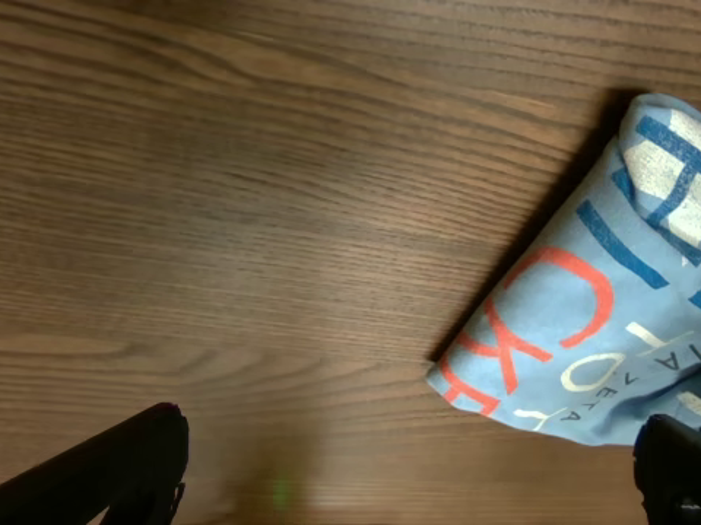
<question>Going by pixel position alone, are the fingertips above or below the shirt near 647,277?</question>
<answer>Below.</answer>
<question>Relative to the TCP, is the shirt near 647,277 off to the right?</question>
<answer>Yes.</answer>
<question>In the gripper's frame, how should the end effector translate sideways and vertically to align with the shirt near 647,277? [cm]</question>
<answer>10.3 right, 2.4 down</answer>
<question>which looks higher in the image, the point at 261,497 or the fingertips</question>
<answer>The fingertips.</answer>
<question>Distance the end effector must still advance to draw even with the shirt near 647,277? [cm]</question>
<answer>11.2</answer>
